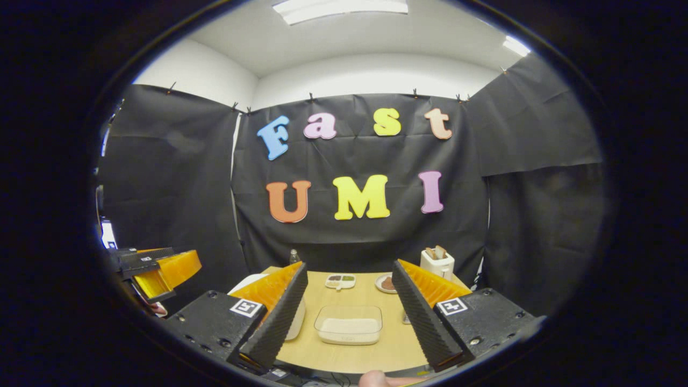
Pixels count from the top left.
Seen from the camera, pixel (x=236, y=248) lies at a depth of 104.3 centimetres.
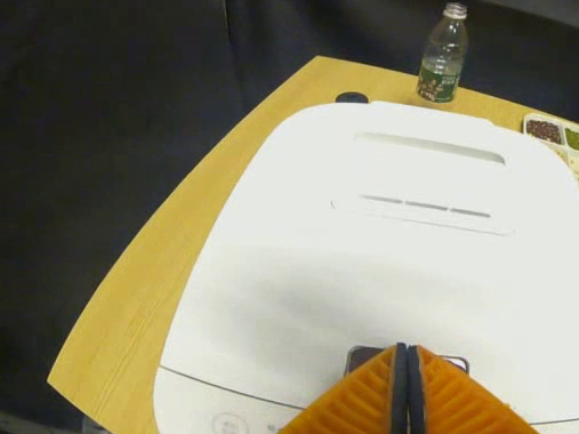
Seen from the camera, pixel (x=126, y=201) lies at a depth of 78.6 centimetres.
